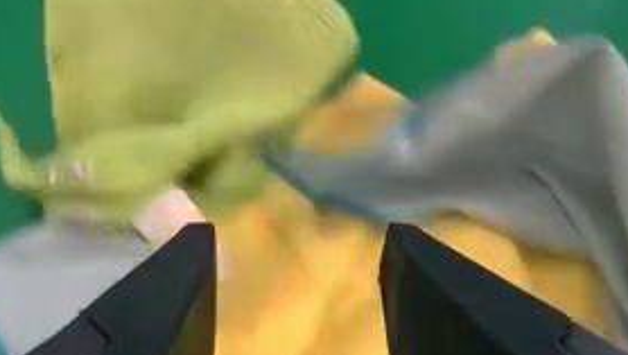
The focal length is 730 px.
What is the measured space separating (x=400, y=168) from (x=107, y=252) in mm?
141

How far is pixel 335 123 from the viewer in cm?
40.8

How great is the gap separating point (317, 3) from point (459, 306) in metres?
0.196

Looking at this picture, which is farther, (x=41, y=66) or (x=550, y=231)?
(x=41, y=66)

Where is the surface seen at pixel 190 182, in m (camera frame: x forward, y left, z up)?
(0.343, 0.059, -0.002)

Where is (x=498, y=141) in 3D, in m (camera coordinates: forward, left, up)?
(0.360, -0.085, 0.018)

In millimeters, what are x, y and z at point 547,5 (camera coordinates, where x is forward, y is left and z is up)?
(473, -143, 108)

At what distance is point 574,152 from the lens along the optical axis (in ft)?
1.163

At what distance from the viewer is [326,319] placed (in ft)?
1.100

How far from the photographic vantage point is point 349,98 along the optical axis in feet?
1.363

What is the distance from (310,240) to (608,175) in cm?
13.6

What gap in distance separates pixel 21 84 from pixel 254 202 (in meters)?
0.172

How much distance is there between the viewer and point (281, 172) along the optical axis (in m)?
0.369

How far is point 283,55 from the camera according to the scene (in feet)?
0.913

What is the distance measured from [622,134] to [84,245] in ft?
0.758

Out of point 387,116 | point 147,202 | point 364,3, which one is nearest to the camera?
point 147,202

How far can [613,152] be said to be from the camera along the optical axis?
31.6 centimetres

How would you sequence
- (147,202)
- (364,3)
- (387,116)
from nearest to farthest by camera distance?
(147,202) → (387,116) → (364,3)

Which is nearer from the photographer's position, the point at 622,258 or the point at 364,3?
the point at 622,258

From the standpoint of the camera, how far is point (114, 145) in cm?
32.0

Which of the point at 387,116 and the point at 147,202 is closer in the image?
the point at 147,202

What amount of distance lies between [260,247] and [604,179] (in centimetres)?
15.8

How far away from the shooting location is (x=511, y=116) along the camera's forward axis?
34.5 centimetres
